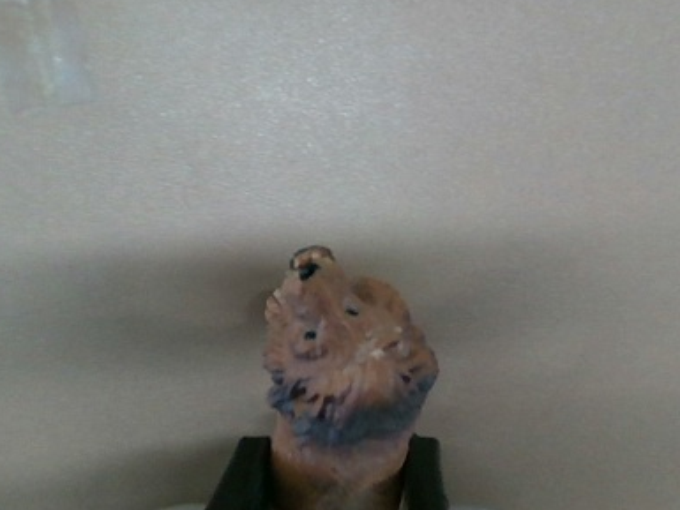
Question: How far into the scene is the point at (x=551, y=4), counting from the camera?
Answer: 18.4 cm.

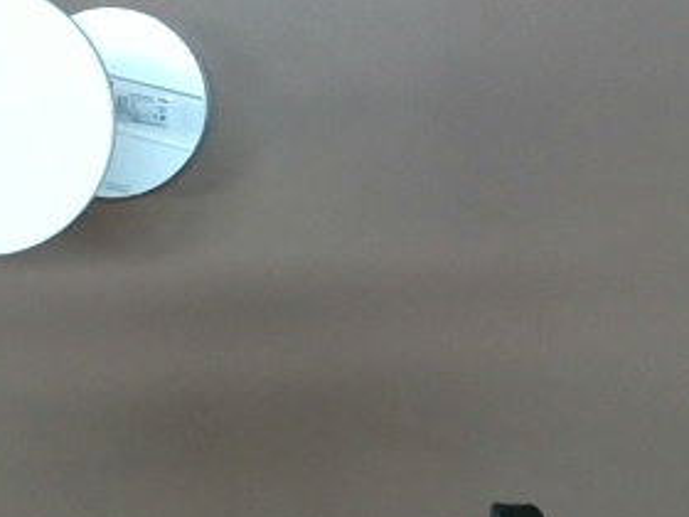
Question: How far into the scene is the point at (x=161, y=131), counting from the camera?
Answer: 58.6 cm.

